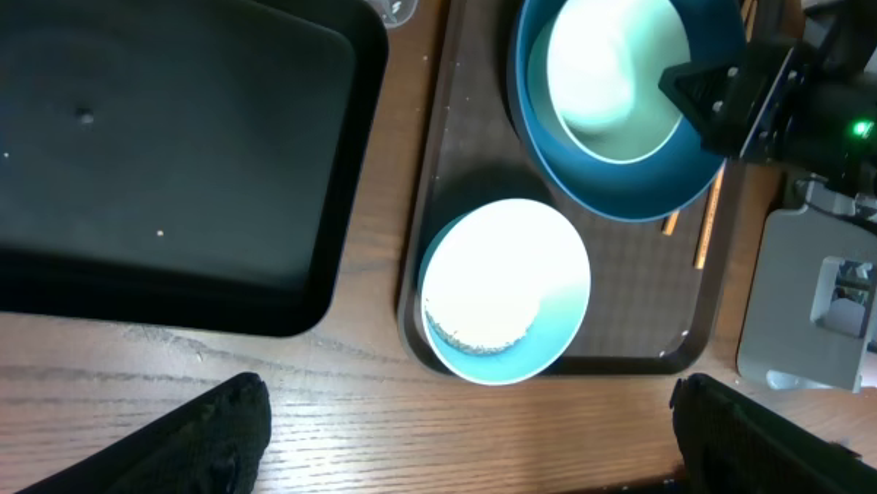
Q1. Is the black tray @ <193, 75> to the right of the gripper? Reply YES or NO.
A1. NO

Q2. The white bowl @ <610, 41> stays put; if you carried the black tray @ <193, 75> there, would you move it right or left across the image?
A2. Right

